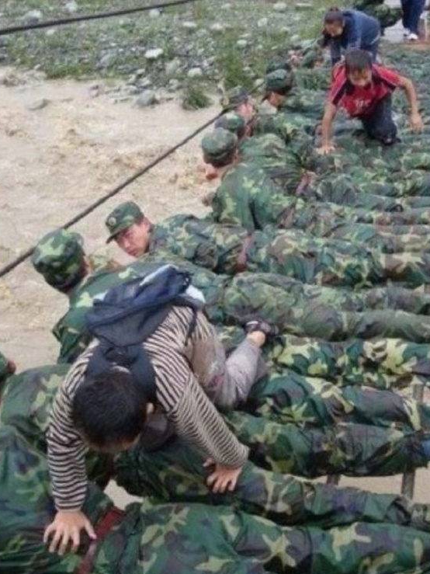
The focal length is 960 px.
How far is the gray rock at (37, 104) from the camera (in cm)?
1150.8
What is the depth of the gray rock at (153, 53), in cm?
1234.4
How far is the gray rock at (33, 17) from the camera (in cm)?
1466.0
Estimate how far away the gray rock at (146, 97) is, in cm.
1114.8
